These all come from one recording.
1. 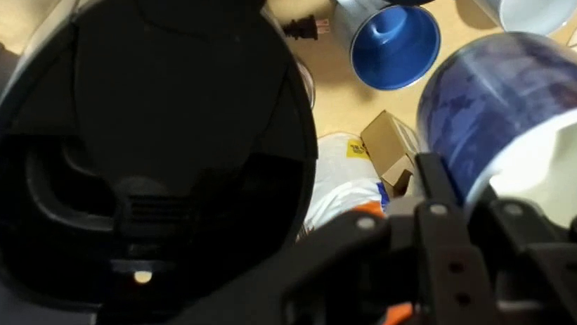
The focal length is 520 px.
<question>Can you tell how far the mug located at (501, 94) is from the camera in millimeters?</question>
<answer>145 millimeters.</answer>
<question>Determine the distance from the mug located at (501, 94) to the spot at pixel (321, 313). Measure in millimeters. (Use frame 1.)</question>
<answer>82 millimeters.</answer>
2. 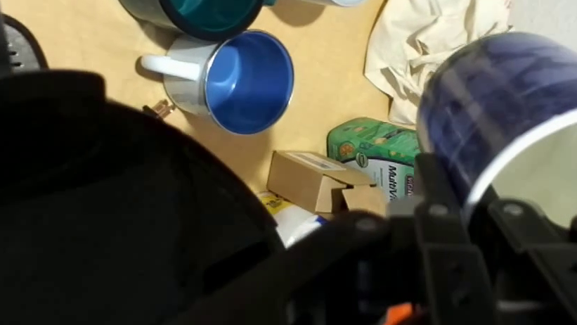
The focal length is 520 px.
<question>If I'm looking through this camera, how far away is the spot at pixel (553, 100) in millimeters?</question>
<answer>128 millimeters.</answer>
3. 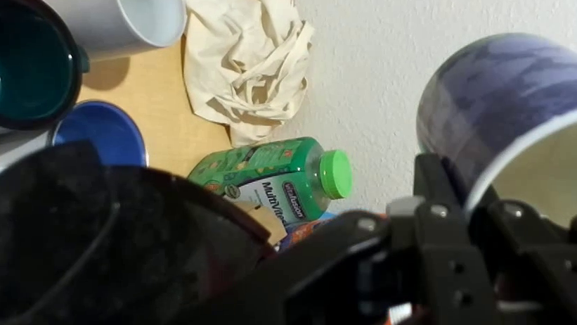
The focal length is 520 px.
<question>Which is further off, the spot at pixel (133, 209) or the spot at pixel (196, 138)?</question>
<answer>The spot at pixel (196, 138).</answer>
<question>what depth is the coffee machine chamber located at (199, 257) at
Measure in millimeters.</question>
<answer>186 millimeters.</answer>
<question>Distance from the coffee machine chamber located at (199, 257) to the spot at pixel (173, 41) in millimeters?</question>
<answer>389 millimeters.</answer>
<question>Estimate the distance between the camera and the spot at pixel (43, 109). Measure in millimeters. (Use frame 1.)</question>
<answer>235 millimeters.</answer>
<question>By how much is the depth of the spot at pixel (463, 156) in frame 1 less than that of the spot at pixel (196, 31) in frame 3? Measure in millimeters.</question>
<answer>610 millimeters.</answer>
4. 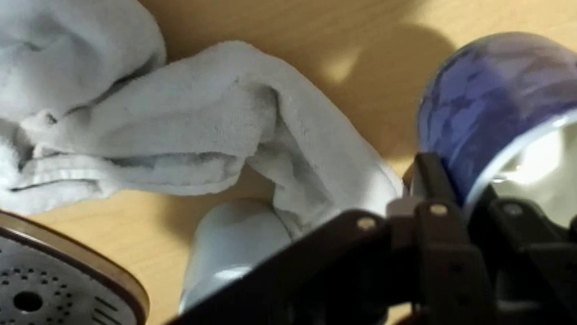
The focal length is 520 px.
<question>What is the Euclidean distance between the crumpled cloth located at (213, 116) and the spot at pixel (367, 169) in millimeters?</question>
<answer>118 millimeters.</answer>
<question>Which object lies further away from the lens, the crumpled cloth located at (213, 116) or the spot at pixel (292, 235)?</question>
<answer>The spot at pixel (292, 235).</answer>
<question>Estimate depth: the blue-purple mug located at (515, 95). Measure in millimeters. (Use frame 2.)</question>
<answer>138 millimeters.</answer>
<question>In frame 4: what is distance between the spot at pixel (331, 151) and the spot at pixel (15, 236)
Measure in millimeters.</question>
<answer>221 millimeters.</answer>
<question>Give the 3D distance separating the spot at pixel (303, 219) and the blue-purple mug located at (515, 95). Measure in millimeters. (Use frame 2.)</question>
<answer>498 millimeters.</answer>
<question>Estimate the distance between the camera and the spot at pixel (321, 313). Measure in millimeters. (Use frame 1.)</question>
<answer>113 millimeters.</answer>
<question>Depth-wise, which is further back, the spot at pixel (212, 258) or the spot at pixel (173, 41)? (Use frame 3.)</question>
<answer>The spot at pixel (173, 41).</answer>
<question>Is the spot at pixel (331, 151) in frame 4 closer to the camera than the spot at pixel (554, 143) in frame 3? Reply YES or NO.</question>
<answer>NO.</answer>
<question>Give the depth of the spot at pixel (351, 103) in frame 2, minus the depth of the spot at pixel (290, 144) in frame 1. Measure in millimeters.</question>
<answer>484 millimeters.</answer>
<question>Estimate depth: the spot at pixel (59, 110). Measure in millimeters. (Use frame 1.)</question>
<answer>237 millimeters.</answer>
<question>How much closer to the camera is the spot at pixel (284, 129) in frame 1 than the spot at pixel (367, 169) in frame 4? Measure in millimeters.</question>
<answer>95 millimeters.</answer>
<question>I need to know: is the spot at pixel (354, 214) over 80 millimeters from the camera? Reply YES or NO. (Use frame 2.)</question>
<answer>YES.</answer>
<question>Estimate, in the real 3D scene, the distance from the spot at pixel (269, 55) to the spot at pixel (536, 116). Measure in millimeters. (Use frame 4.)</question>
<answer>246 millimeters.</answer>
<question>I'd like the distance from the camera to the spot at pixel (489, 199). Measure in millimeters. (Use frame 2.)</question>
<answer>133 millimeters.</answer>
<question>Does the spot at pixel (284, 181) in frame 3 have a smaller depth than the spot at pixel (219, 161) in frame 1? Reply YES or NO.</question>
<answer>NO.</answer>
